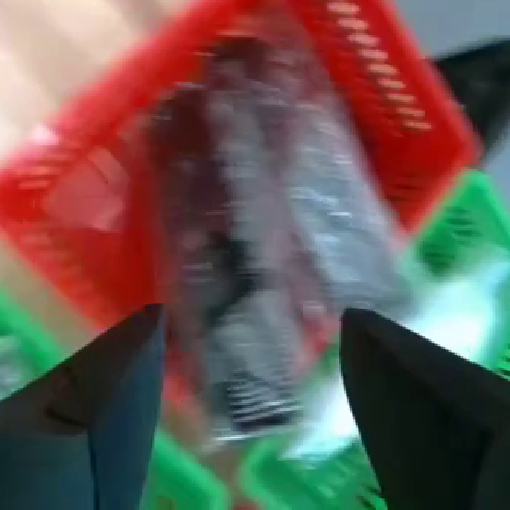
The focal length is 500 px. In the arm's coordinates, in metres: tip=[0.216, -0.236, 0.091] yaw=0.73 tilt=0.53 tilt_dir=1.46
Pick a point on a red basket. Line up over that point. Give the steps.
Red basket: pixel (89, 256)
Where the gripper would land: (132, 279)
Gap right in the picture ≈ -0.018 m
Gap up in the picture ≈ 0.010 m
Picture right, in the arm's axes = (cos(yaw), sin(yaw)) = (cos(0.73), sin(0.73)) = (0.745, 0.667)
Picture up, in the arm's axes = (-sin(yaw), cos(yaw)) = (-0.667, 0.745)
Move = gap right · picture right + gap up · picture up = -0.018 · (0.745, 0.667) + 0.010 · (-0.667, 0.745) = (-0.020, -0.005) m
New position = tip + move = (0.216, -0.236) + (-0.020, -0.005) = (0.196, -0.241) m
Length of the move = √((-0.020)² + (-0.005)²) = 0.021 m
Already lined up (within 0.02 m)? 0.021 ≥ 0.02, so no
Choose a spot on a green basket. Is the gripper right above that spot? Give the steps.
Green basket: pixel (183, 486)
Where the gripper would land: (132, 279)
Gap right in the picture ≈ 0.004 m
Gap up in the picture ≈ -0.064 m
Picture right, in the arm's axes = (cos(yaw), sin(yaw)) = (cos(0.73), sin(0.73)) = (0.745, 0.667)
Picture up, in the arm's axes = (-sin(yaw), cos(yaw)) = (-0.667, 0.745)
Move = gap right · picture right + gap up · picture up = 0.004 · (0.745, 0.667) + (-0.064) · (-0.667, 0.745) = (0.046, -0.045) m
New position = tip + move = (0.216, -0.236) + (0.046, -0.045) = (0.262, -0.281) m
Length of the move = √(0.046² + (-0.045)²) = 0.064 m
Lined up (within 0.02 m)? 0.064 ≥ 0.02, so no
